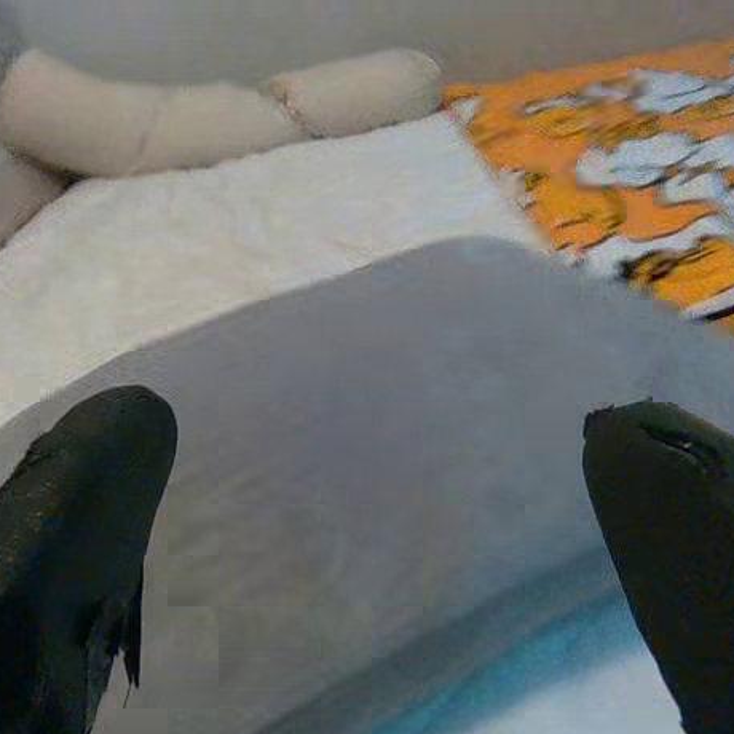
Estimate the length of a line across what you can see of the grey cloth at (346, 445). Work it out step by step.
Physical size: about 19.3 cm
Endpoints: (266, 302), (470, 668)
Size in the image = sqrt((470 - 266)^2 + (668 - 302)^2) = 419 px
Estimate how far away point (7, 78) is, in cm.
104.2
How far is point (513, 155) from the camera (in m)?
0.85
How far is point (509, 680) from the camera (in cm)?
31.0
